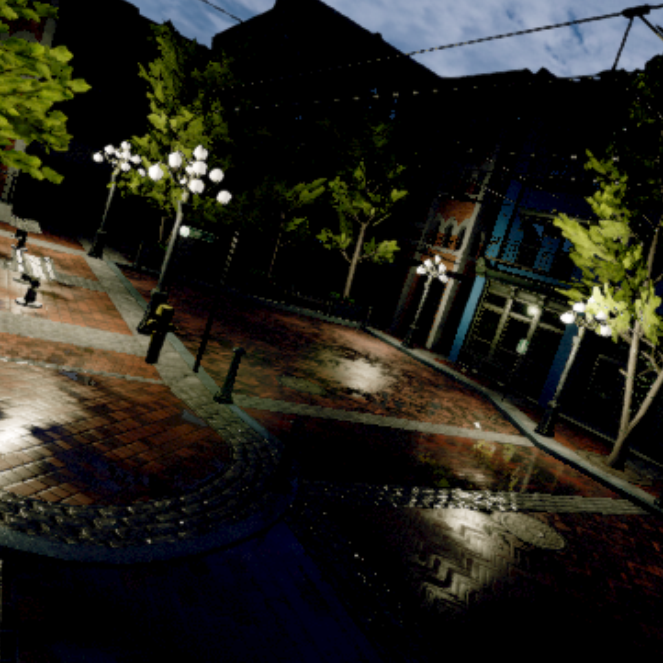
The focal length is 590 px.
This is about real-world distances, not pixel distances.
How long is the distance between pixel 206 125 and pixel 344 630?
736 inches

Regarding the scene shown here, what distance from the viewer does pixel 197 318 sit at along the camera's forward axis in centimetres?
1584

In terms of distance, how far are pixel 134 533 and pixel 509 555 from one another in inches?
172

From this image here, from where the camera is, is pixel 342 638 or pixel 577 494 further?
pixel 577 494

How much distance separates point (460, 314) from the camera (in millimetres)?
25327

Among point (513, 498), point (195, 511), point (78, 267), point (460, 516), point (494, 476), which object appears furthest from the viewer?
point (78, 267)

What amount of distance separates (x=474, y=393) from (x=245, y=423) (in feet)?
35.5

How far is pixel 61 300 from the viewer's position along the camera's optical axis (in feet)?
41.5

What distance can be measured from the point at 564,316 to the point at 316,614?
37.6 ft

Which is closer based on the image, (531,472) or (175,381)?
(175,381)

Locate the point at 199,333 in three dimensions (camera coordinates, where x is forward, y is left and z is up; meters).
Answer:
(14.16, 2.92, -0.07)

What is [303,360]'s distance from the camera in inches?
581

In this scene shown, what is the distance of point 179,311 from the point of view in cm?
1605

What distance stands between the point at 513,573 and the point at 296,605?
2.95 meters

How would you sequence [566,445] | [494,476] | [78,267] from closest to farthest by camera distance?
[494,476], [566,445], [78,267]

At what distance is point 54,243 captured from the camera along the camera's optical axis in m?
20.0

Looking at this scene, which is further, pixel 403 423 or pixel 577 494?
pixel 403 423

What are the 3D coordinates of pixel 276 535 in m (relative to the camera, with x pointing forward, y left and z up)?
(5.96, 0.50, -2.05)

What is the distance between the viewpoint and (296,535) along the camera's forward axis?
19.9 ft

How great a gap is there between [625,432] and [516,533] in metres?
6.62

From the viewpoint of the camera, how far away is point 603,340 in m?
18.4

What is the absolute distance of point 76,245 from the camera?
21236 millimetres

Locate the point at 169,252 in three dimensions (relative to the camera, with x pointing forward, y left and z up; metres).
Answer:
(11.70, 2.94, 1.47)
